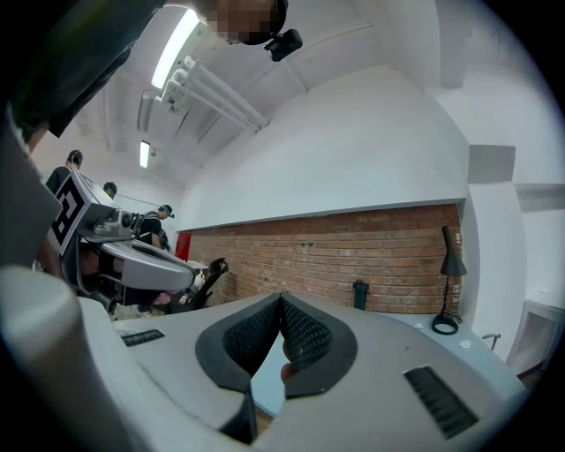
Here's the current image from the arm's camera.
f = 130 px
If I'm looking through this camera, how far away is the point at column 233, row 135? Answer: Looks like 2006 millimeters.
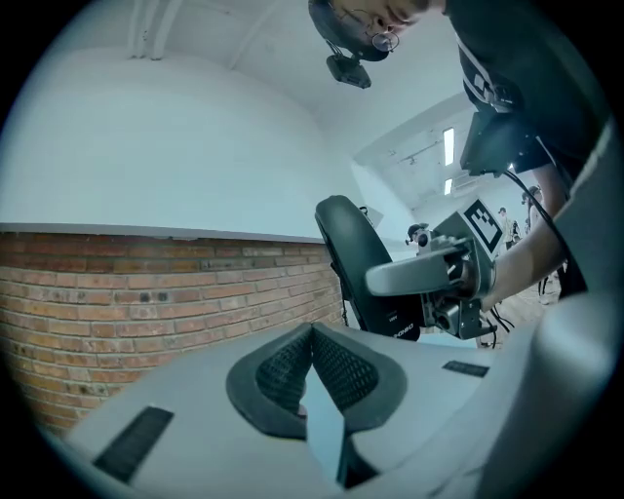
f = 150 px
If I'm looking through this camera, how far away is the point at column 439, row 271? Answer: Looks like 100 millimeters.
